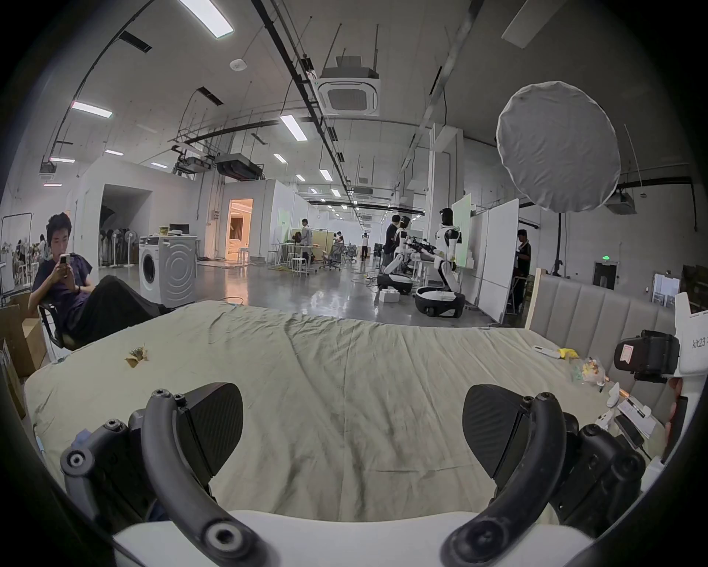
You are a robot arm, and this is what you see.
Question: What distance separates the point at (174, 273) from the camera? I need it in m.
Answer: Close to 1.83 metres.

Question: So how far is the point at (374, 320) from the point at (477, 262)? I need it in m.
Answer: Best guess: 2.37 metres.

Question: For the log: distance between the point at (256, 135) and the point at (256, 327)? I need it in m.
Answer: 7.47 metres or so.

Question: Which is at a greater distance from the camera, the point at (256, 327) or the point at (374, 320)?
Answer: The point at (374, 320) is the farther one.

